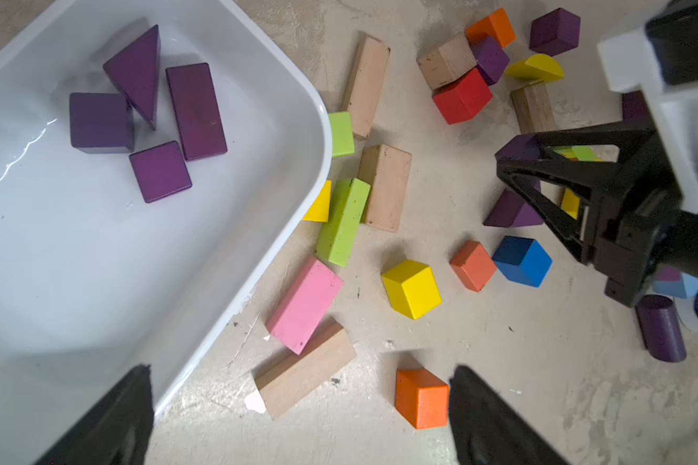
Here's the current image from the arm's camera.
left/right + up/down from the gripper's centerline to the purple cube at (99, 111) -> Left 0.116 metres, then up 0.029 metres.
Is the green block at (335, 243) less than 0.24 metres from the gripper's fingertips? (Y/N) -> Y.
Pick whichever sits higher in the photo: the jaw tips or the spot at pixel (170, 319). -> The spot at pixel (170, 319).
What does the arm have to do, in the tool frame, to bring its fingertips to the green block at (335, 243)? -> Right 0.023 metres, then down 0.063 metres, then forward 0.142 metres.
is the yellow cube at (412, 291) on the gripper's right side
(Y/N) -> Y.
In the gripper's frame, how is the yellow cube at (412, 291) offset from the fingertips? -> Right 0.083 metres, then down 0.104 metres, then forward 0.141 metres.
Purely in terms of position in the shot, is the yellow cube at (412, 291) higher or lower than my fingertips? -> Higher.
